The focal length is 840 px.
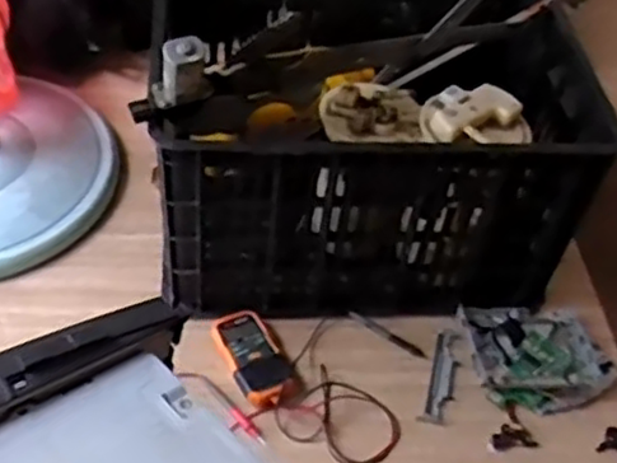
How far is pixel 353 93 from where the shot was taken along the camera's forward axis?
0.948 meters

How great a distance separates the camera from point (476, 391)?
99.8 cm

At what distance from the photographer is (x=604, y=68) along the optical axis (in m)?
1.715

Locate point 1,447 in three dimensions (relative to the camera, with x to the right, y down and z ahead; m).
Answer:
(-0.094, 0.066, 0.256)

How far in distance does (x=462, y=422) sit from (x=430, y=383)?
0.059 metres

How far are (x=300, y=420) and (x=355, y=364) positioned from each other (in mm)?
109

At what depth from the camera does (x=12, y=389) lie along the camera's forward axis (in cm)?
26.7

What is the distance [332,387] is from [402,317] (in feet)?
0.463

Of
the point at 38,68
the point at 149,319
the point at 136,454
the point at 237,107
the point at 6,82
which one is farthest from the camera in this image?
the point at 38,68

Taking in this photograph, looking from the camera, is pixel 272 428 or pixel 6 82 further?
pixel 6 82

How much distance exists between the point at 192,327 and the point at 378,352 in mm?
228

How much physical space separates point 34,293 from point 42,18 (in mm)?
454

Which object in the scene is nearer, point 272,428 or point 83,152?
point 272,428

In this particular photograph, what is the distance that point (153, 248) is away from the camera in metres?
1.072

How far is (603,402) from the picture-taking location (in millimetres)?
1024

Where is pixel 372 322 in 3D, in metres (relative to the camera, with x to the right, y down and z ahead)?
(0.079, 0.113, 1.052)

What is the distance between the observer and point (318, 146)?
82.6 cm

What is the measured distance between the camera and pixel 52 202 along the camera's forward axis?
42.22 inches

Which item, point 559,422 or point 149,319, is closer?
point 149,319

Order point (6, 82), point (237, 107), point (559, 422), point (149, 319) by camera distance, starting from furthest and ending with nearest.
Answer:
point (6, 82) > point (559, 422) > point (237, 107) > point (149, 319)

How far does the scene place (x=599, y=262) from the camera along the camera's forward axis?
1.133 m

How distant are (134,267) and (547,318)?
0.532m

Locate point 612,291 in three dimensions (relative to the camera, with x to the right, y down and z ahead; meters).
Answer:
(0.402, 0.080, 1.125)
